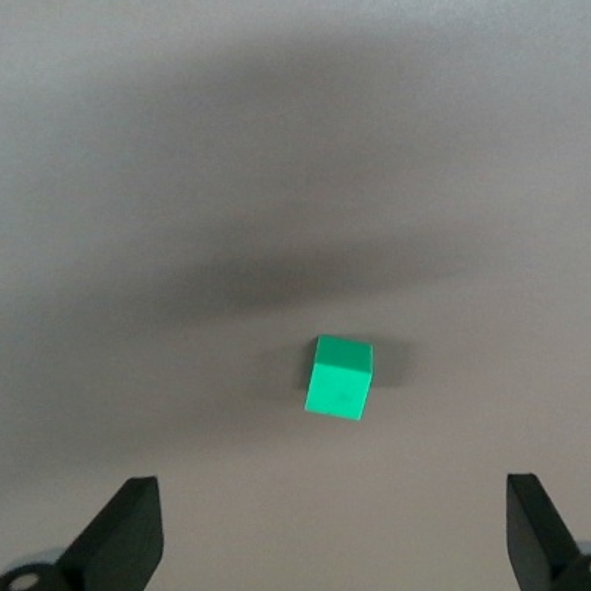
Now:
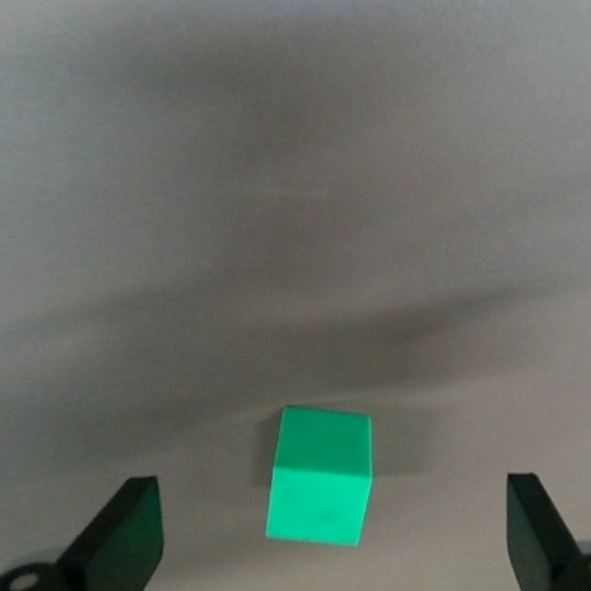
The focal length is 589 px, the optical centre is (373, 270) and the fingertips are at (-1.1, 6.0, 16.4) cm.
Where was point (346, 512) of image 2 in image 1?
[354, 396]
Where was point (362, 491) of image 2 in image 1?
[365, 382]
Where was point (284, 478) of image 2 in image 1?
[318, 370]
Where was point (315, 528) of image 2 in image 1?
[335, 405]
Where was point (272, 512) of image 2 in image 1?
[309, 392]
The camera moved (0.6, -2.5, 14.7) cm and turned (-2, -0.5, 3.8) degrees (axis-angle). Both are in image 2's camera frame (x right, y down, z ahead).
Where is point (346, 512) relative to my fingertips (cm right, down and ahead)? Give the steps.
Same point in image 1: (354, 396)
Lens distortion: small
Corrected for the turn = (354, 396) rotated by (2, 0.5, -3.8) degrees = (367, 375)
Parallax in y = 375 - 512 = -137 px
Pixels from centre = 375 - 270 = 105 px
Depth = (focal length * move down - pixels from centre * move ahead) / parallax = (589 * (-2.5) - 105 * 14.7) / (-137) = (-1472.5 - 1543.5) / (-137) = -3016 / (-137) = 22.0 cm
Right of the camera = (x - centre x) * depth / focal length = (346 - 373) * 22.0 / 589 = -1.0 cm
Down from the camera = (y - centre y) * depth / focal length = (512 - 270) * 22.0 / 589 = 9.0 cm
Offset = (right, down, depth) - fingertips = (-1.0, 9.0, 22.0) - (-1.1, 6.0, 16.4) = (0.1, 3.0, 5.6) cm
Would the fingertips close on that exact spot? no
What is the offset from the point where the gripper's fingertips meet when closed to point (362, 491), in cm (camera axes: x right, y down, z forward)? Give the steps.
Same point in image 1: (365, 382)
Lens distortion: small
Corrected for the turn = (365, 382) rotated by (2, 0.5, -3.8) degrees = (377, 361)
Parallax in y = 361 - 491 = -130 px
Pixels from centre = 361 - 270 = 91 px
Depth = (focal length * move down - pixels from centre * move ahead) / parallax = (589 * (-2.5) - 91 * 14.7) / (-130) = (-1472.5 - 1337.7) / (-130) = -2810.2 / (-130) = 21.6 cm
Right of the camera = (x - centre x) * depth / focal length = (362 - 373) * 21.6 / 589 = -0.4 cm
Down from the camera = (y - centre y) * depth / focal length = (491 - 270) * 21.6 / 589 = 8.1 cm
Offset = (right, down, depth) - fingertips = (-0.4, 8.1, 21.6) - (-1.1, 6.0, 16.4) = (0.7, 2.1, 5.2) cm
Would the fingertips close on that exact spot? no
